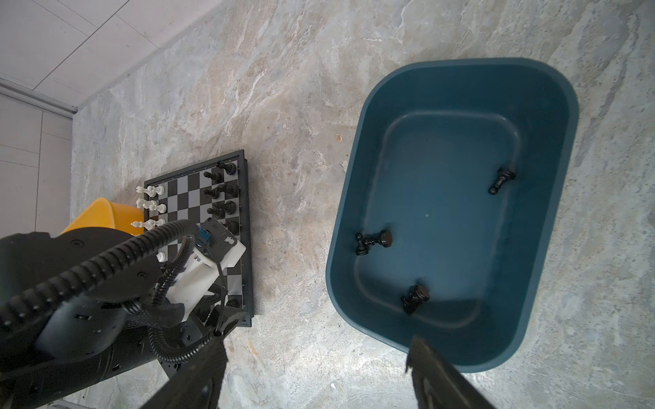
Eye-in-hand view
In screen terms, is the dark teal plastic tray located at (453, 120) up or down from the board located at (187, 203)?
Up
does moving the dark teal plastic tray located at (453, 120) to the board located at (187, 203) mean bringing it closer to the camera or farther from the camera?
Farther
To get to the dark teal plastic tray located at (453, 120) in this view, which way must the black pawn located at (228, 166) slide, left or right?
Right
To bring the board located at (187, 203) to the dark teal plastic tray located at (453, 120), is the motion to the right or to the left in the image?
Right
